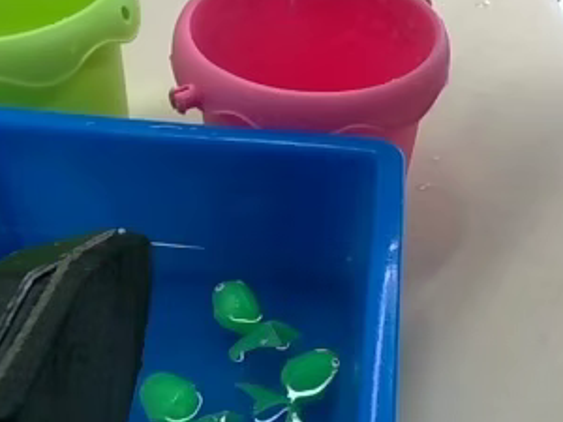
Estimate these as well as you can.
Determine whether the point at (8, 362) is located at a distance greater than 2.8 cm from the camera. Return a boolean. true
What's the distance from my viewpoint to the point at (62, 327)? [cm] 6.8 cm
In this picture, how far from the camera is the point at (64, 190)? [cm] 29.6 cm
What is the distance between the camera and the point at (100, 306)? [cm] 7.9 cm
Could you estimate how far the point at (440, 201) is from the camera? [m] 0.370 m
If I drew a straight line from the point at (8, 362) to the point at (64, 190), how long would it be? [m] 0.241 m
